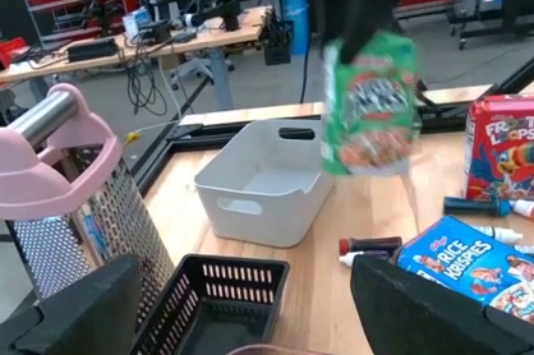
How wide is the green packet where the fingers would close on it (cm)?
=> 7.8 cm
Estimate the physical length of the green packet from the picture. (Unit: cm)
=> 12.3 cm
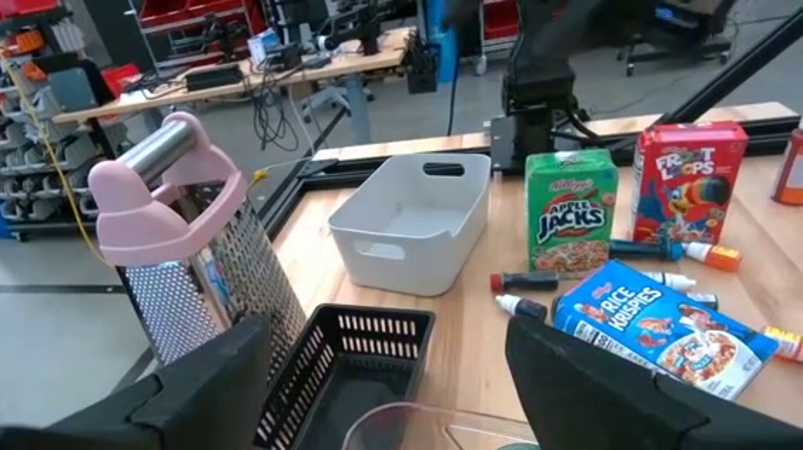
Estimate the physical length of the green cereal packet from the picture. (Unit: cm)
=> 12.0 cm
